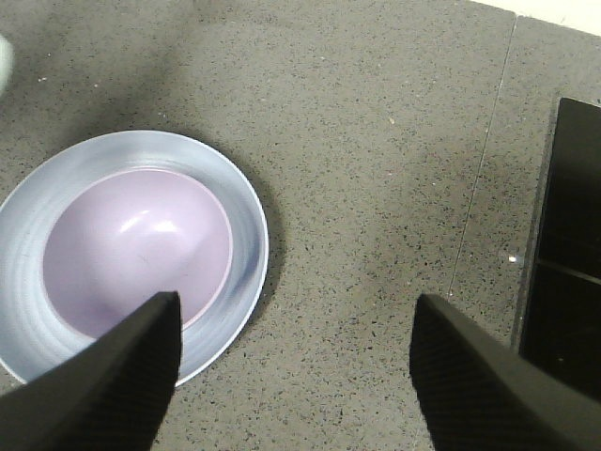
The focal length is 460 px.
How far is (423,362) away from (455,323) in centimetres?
1.7

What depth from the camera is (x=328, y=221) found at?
0.40 m

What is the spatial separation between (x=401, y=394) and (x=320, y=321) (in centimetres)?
7.7

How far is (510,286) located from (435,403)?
1.002 ft

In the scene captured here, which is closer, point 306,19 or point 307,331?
point 307,331

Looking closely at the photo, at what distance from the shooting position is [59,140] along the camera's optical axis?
43.0cm

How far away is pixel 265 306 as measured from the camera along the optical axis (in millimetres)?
361

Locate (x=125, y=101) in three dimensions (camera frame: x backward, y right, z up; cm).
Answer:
(-45.2, -16.9, 10.8)

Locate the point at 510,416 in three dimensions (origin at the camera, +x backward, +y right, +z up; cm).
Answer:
(-7.0, 3.2, -3.1)

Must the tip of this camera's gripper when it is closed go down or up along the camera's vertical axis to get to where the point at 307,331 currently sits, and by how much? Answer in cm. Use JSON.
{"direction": "down", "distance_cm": 6.1}

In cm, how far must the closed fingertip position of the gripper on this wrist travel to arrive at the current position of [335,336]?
24.2

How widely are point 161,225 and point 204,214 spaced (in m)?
0.04

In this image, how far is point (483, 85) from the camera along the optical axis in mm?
471

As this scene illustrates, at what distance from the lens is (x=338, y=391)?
1.097 feet

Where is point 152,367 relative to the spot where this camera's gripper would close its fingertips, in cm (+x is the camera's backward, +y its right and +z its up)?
(2.5, -3.0, -0.2)

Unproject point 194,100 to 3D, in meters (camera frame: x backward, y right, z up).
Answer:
(-0.455, -0.103, 0.109)

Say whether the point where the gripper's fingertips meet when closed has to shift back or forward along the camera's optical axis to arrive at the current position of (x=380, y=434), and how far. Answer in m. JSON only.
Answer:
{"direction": "forward", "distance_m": 0.202}

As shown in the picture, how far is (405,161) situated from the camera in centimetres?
42.7

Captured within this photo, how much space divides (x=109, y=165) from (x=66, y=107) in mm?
94

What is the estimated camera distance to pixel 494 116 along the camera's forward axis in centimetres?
45.2

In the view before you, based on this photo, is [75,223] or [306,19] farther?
[306,19]

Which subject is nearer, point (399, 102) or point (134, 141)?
point (134, 141)

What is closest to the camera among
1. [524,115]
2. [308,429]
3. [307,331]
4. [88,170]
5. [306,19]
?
[308,429]

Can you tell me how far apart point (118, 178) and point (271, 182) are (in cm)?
12.7

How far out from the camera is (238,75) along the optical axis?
47.1 centimetres

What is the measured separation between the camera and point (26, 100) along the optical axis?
0.45 m

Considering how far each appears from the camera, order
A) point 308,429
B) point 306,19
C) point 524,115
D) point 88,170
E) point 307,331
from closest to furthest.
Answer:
point 308,429 < point 307,331 < point 88,170 < point 524,115 < point 306,19
